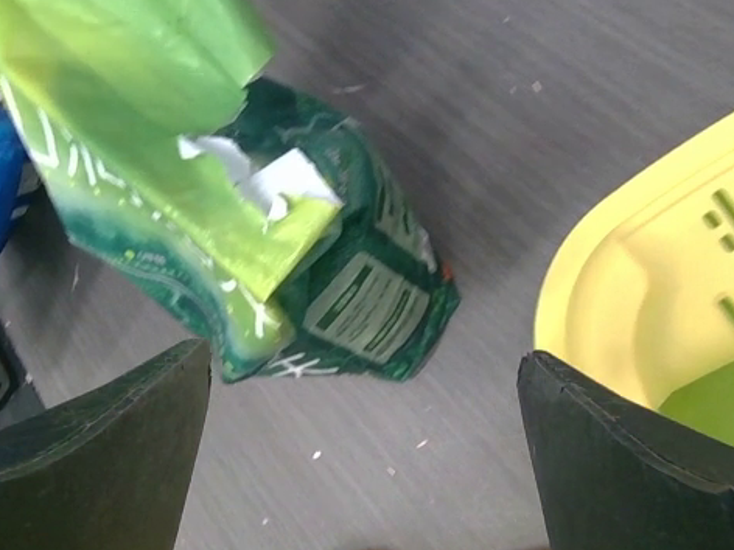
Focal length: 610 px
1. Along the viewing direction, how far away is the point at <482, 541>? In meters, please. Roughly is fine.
~0.33 meters.
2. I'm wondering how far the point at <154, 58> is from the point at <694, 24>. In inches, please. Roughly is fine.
~10 inches.
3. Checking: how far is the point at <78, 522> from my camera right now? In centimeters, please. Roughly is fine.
~8 centimeters.
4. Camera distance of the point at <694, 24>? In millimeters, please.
~309 millimeters.
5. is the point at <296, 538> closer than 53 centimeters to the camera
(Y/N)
Y.
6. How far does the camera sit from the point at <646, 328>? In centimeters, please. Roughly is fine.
~21 centimeters.
